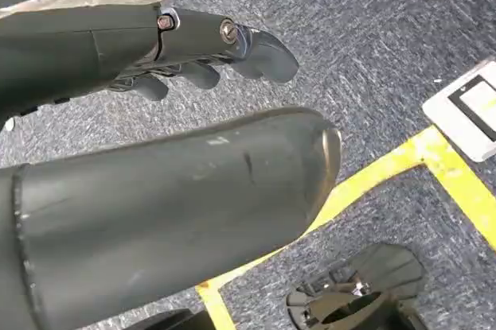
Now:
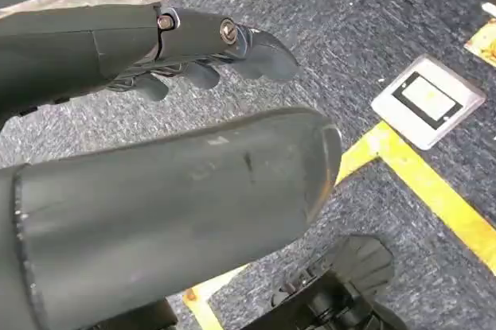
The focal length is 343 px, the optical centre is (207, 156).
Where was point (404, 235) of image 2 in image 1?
[440, 250]
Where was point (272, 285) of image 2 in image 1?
[289, 283]
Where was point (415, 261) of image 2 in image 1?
[448, 279]
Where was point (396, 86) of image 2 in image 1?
[453, 88]
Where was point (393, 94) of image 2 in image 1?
[449, 97]
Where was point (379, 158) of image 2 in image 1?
[423, 165]
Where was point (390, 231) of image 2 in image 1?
[425, 244]
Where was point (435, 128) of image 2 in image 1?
[492, 140]
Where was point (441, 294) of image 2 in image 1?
[474, 318]
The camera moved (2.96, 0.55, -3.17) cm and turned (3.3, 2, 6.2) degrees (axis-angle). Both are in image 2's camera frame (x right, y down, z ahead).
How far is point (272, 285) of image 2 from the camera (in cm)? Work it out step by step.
Same point in image 1: (289, 283)
Lens distortion: small
Corrected for the turn = (289, 283) rotated by (-3.3, -2, -6.2) degrees = (293, 296)
Disparity in x = 293 - 272 = 21 px
Pixels from centre = 293 - 207 = 86 px
Depth = (focal length · move right - pixels from centre · move ahead) / disparity = (343 · 2.96 - 86 · (-3.17)) / 21 = (1015.28 - (-272.62)) / 21 = 1287.9 / 21 = 61.3 cm
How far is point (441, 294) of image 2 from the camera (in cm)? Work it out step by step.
Same point in image 1: (474, 318)
Lens distortion: small
Corrected for the turn = (474, 318) rotated by (-3.3, -2, -6.2) degrees = (479, 308)
Disparity in x = 479 - 441 = 38 px
Pixels from centre = 479 - 207 = 272 px
Depth = (focal length · move right - pixels from centre · move ahead) / disparity = (343 · 2.96 - 272 · (-3.17)) / 38 = (1015.28 - (-862.24)) / 38 = 1877.52 / 38 = 49.4 cm
